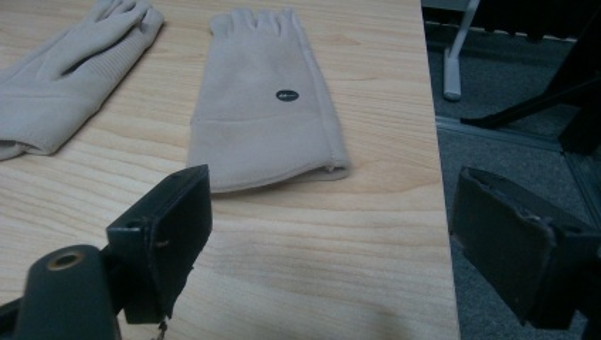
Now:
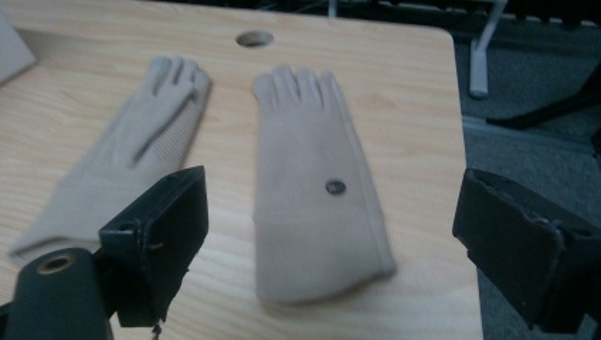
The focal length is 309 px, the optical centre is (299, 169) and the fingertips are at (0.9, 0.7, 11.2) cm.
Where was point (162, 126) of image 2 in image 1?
[101, 48]
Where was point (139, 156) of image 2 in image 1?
[69, 71]
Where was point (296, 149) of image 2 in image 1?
[247, 65]
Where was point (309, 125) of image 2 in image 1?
[263, 45]
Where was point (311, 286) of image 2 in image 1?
[247, 176]
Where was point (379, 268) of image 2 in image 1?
[329, 159]
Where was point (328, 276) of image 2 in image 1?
[269, 165]
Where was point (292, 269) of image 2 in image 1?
[229, 164]
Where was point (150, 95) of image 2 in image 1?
[92, 23]
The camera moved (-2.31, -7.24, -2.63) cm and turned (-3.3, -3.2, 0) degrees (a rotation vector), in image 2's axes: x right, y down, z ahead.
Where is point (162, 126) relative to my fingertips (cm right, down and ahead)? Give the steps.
Same point in image 1: (101, 48)
Lens distortion: small
Corrected for the turn = (101, 48) rotated by (3.3, 3.2, 0) degrees = (120, 31)
Disparity in y = 31 - 126 = -95 px
Pixels from centre = 31 - 169 = -138 px
Depth = (focal length * move down - pixels from centre * move ahead) / disparity = (309 * (-7.24) - (-138) * (-2.63)) / (-95) = (-2237.16 - 362.94) / (-95) = -2600.1 / (-95) = 27.4 cm
Right of the camera = (x - centre x) * depth / focal length = (162 - 299) * 27.4 / 309 = -12.1 cm
Down from the camera = (y - centre y) * depth / focal length = (126 - 169) * 27.4 / 309 = -3.8 cm
From the fingertips = (right, down, depth) - fingertips = (-12.1, -3.8, 27.4) - (0.9, 0.7, 11.2) = (-13.0, -4.5, 16.2) cm
Between the fingers? no
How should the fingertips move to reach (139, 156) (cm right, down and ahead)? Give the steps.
Same point in image 1: (69, 71)
Lens distortion: small
Corrected for the turn = (69, 71) rotated by (3.3, 3.2, 0) degrees = (91, 55)
Disparity in y = 55 - 156 = -101 px
Pixels from centre = 55 - 169 = -114 px
Depth = (focal length * move down - pixels from centre * move ahead) / disparity = (309 * (-7.24) - (-114) * (-2.63)) / (-101) = (-2237.16 - 299.82) / (-101) = -2536.98 / (-101) = 25.1 cm
Right of the camera = (x - centre x) * depth / focal length = (139 - 299) * 25.1 / 309 = -13.0 cm
Down from the camera = (y - centre y) * depth / focal length = (156 - 169) * 25.1 / 309 = -1.1 cm
From the fingertips = (right, down, depth) - fingertips = (-13.0, -1.1, 25.1) - (0.9, 0.7, 11.2) = (-13.9, -1.8, 13.9) cm
Between the fingers? no
